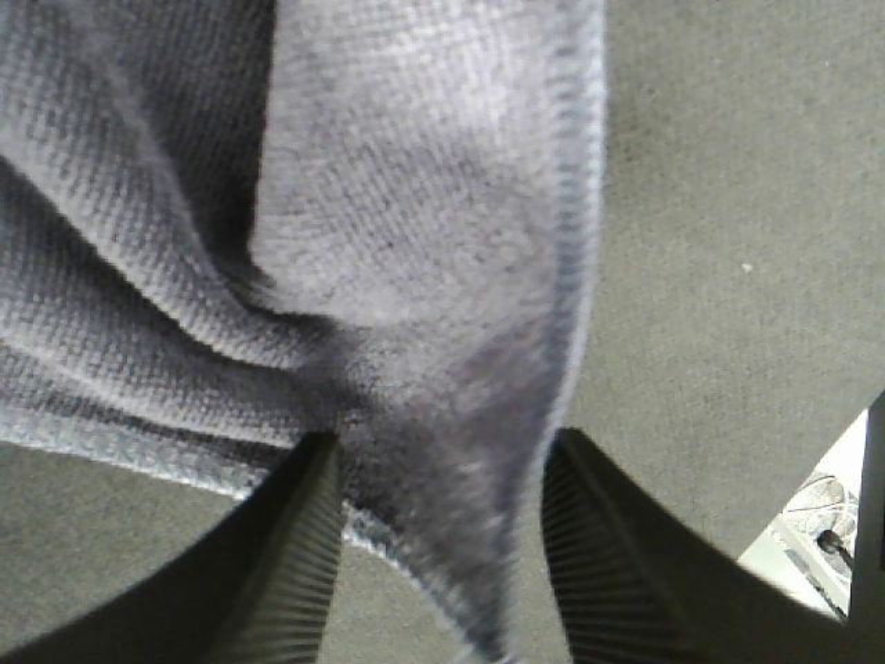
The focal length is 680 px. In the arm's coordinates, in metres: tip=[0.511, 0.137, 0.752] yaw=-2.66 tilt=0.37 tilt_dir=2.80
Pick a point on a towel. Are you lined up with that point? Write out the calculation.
Towel: pixel (291, 217)
Spot straight below the gripper: (430, 454)
Offset right in the image ≈ -0.020 m
Offset up in the image ≈ 0.046 m
Image right, in the arm's axes = (cos(yaw), sin(yaw)) = (cos(-2.66), sin(-2.66)) = (-0.886, -0.463)
Image up, in the arm's axes = (-sin(yaw), cos(yaw)) = (0.463, -0.886)
Move = offset right × image right + offset up × image up = -0.020 × (-0.886, -0.463) + 0.046 × (0.463, -0.886) = (0.039, -0.031) m
New position = tip + move = (0.511, 0.137) + (0.039, -0.031) = (0.550, 0.106) m
Length of the move = √(0.039² + (-0.031)²) = 0.050 m
Lined up (within 0.02 m)? 0.050 ≥ 0.02, so no
